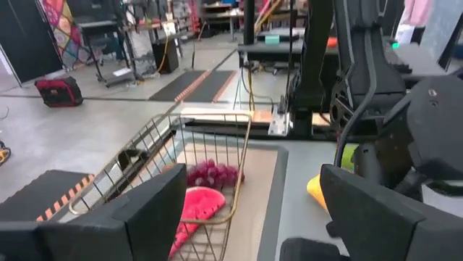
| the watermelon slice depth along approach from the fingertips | 0.26 m |
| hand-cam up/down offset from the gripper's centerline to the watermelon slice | down 0.20 m |
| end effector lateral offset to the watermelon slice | left 0.06 m |
